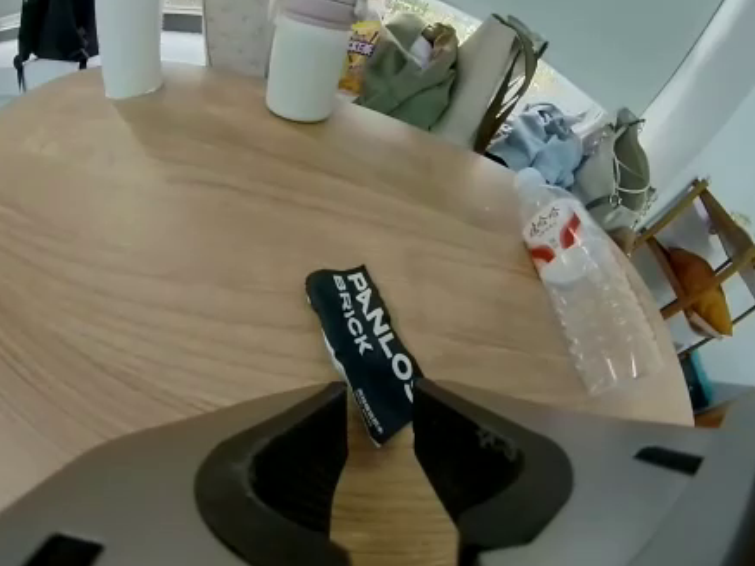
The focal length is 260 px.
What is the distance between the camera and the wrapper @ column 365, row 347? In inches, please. The camera is 5 in from the wrapper @ column 365, row 347.
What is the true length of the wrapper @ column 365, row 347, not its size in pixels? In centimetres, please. close to 9 cm
